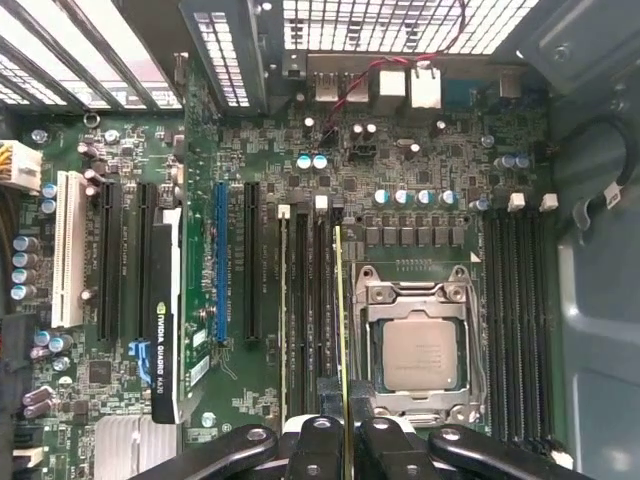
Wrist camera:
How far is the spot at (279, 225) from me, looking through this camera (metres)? 0.235 m
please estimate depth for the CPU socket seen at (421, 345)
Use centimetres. 22.8 cm
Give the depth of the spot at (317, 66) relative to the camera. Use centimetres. 21.8 cm
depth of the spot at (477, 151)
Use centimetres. 24.6 cm
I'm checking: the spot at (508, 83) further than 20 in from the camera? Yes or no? No
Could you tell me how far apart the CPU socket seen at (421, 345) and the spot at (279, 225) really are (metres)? 0.108 m
